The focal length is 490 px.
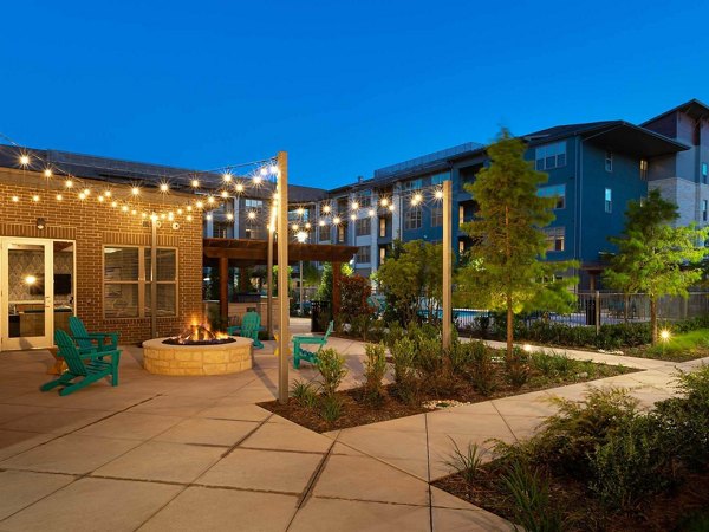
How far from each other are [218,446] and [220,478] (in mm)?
887

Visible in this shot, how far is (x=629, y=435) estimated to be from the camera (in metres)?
3.75

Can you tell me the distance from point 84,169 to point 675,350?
44769 mm

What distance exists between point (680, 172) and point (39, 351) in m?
40.5

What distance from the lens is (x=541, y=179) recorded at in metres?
9.88

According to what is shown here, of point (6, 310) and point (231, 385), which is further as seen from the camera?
point (6, 310)

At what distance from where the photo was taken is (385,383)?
27.4 feet

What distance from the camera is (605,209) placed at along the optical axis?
32.2m

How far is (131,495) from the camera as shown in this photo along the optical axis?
3.93 m

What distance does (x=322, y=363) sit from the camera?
692 centimetres

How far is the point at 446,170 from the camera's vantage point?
38625mm

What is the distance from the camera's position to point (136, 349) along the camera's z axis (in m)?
12.4

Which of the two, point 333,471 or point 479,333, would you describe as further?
point 479,333

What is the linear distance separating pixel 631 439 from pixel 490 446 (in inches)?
68.2

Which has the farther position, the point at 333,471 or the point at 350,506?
the point at 333,471

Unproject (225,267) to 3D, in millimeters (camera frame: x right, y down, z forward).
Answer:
(-4064, 56, 15266)

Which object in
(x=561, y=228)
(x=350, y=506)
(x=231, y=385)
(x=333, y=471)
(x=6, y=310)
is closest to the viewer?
(x=350, y=506)

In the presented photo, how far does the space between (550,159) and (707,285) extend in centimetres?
1521

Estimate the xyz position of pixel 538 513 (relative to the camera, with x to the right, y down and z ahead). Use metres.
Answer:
(1.26, 1.69, 3.32)

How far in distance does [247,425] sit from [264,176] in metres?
4.72

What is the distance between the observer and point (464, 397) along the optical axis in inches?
293

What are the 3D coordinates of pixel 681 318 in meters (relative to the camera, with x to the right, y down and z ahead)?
(11.91, 1.92, 17.72)

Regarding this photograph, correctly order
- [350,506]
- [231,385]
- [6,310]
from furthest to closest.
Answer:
[6,310]
[231,385]
[350,506]
